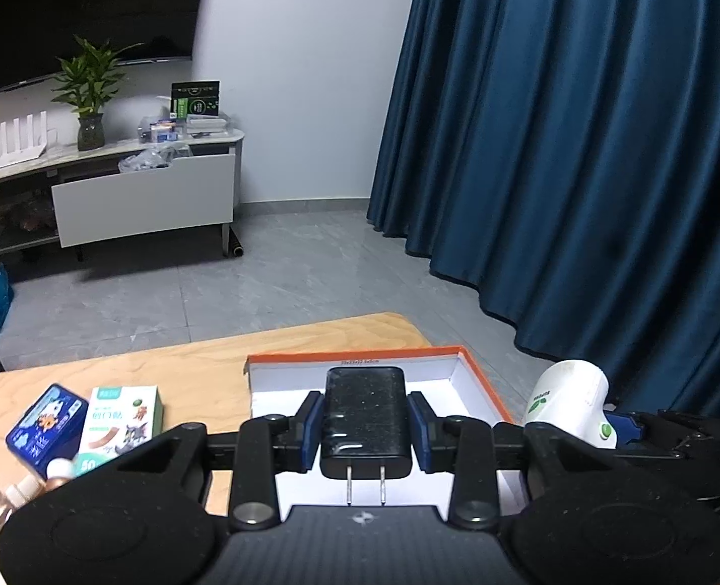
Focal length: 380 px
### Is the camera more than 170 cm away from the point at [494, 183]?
no

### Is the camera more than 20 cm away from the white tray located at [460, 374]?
yes

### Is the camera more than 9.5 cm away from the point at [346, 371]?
yes

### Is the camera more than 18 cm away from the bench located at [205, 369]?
yes

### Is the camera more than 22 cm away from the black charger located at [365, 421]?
no

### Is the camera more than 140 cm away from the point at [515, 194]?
no

